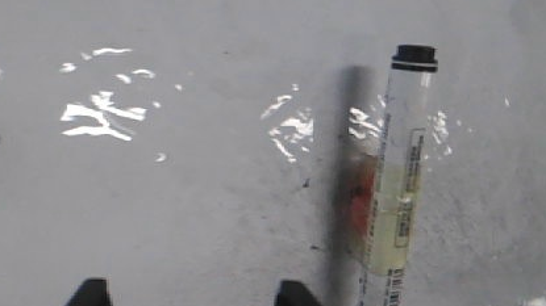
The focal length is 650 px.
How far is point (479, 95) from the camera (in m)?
0.280
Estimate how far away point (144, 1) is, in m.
0.208
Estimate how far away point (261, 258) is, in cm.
24.5
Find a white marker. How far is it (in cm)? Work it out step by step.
Location: (413, 62)
Edges: (373, 195), (416, 201)
Size in pixels = sqrt((416 - 373)^2 + (201 - 195)^2) = 43 px
Physical size ≈ 1.5 cm
Distance = focal length * physical size / size in pixels = 650 * 1.5 / 43 = 22.7 cm
